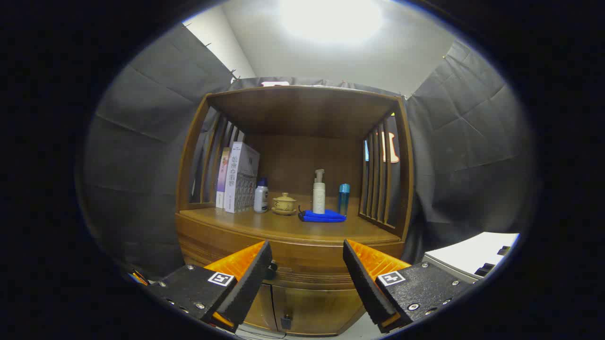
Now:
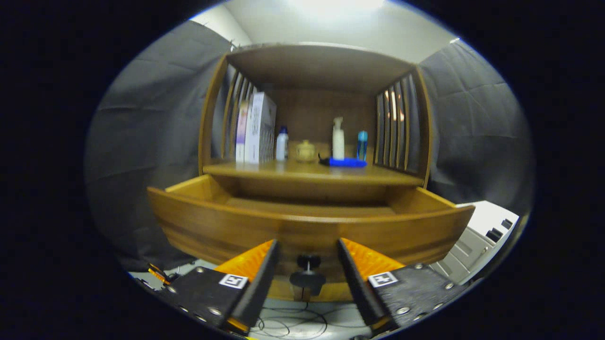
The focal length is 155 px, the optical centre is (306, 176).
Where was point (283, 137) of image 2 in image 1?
[262, 188]
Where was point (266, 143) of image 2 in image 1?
[245, 193]
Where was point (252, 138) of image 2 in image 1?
[229, 188]
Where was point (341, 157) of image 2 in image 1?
[321, 210]
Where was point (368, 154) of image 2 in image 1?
[351, 205]
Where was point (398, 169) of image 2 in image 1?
[378, 223]
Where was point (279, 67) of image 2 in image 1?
[260, 113]
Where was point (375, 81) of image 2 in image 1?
[360, 124]
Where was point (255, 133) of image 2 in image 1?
[231, 183]
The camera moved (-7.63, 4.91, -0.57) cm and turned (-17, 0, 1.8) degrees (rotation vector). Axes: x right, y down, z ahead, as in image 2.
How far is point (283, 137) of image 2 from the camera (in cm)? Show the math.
Match in image 1: (262, 188)
Lens distortion: too large to triangulate
Depth: about 50.6 cm
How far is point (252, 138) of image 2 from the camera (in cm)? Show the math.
Match in image 1: (229, 188)
Lens distortion: too large to triangulate
Depth: about 43.0 cm
